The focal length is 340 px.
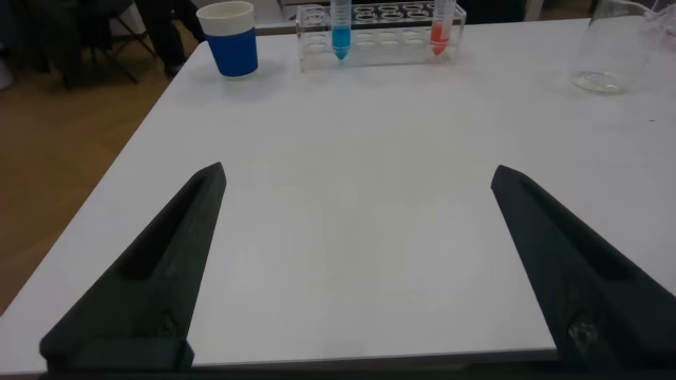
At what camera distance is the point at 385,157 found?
35.5cm

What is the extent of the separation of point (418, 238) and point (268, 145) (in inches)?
7.74

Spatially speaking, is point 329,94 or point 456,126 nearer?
point 456,126

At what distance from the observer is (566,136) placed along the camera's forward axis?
36.9cm

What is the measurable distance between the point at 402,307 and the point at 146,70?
2617 mm

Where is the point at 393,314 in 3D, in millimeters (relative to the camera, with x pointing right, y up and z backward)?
(42, -85, -232)

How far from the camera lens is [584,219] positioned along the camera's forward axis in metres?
0.29

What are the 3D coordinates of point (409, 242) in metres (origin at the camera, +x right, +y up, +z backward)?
(0.062, -0.043, -0.275)

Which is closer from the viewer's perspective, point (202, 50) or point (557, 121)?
point (557, 121)

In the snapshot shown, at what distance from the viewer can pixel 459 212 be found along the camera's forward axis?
296mm

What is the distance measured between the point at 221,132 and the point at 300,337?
26.9 cm

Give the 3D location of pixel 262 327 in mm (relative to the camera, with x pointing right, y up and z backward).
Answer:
(-47, -94, -229)

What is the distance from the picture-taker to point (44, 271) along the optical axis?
0.27 meters

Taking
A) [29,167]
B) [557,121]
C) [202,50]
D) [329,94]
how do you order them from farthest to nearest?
[29,167], [202,50], [329,94], [557,121]

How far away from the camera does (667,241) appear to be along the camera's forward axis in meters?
0.27

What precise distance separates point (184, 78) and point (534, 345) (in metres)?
0.54

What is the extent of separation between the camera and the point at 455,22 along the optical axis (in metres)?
0.50

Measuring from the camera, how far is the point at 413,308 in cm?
23.4

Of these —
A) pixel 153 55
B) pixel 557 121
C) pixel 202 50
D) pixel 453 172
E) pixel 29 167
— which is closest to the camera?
pixel 453 172

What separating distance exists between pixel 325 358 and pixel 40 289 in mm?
225

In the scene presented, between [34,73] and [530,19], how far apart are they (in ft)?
10.44

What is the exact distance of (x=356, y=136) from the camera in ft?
1.26

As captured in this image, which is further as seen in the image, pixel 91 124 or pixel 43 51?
pixel 43 51
